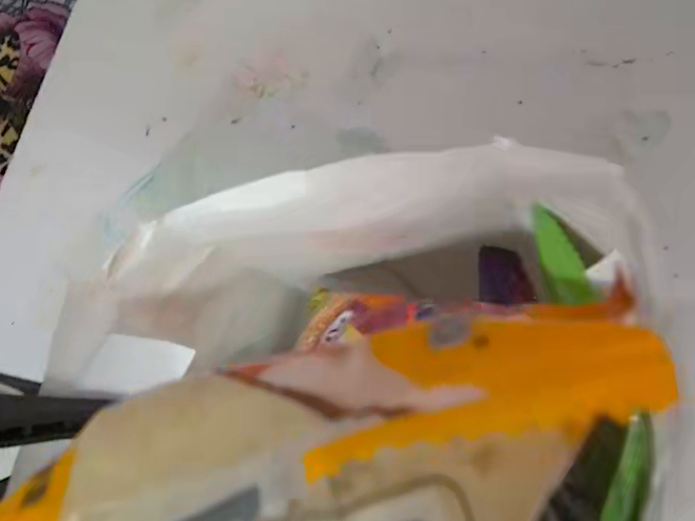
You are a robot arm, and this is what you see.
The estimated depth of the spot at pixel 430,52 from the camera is 530 mm.
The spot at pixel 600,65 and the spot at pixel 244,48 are 299 mm apart.
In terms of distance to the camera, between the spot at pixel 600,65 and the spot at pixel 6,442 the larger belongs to the spot at pixel 600,65.
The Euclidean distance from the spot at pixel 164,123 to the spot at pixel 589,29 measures 362 mm.
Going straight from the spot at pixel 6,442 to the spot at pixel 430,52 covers 413 mm.
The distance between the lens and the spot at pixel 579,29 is 487 mm.
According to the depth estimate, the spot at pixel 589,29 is 484 mm from the camera.
